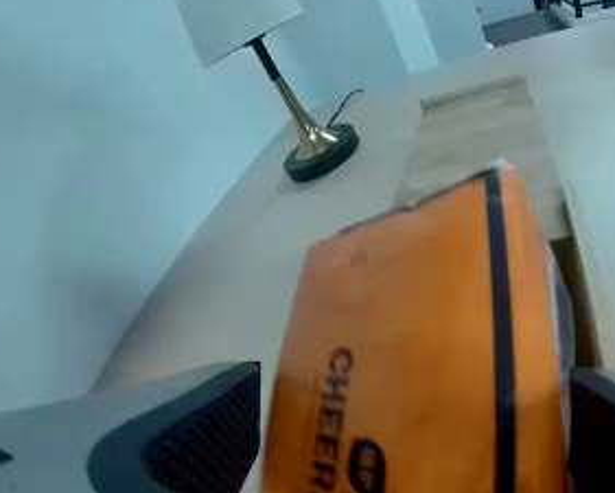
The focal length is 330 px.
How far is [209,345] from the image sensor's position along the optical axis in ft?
1.21

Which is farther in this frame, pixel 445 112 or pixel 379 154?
pixel 379 154

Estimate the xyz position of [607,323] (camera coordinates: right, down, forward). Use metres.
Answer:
(0.099, 0.030, 0.082)

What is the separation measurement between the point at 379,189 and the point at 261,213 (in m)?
0.21

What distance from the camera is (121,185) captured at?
53.1 cm

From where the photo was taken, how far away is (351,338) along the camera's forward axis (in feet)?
0.31

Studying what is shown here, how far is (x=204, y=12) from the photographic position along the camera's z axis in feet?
1.21

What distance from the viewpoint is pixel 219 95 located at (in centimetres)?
69.3

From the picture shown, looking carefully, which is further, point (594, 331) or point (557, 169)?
point (557, 169)

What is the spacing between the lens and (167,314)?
18.59 inches

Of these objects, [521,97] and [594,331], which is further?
[521,97]

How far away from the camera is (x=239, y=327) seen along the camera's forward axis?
1.173ft

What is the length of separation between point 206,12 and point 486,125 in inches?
14.49

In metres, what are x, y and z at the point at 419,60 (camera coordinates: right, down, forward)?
(0.368, -0.671, 1.025)

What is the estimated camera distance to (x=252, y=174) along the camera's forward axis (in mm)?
677

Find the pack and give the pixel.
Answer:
[421,467]

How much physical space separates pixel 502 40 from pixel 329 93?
321.4 cm

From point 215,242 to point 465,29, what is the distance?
145.6cm
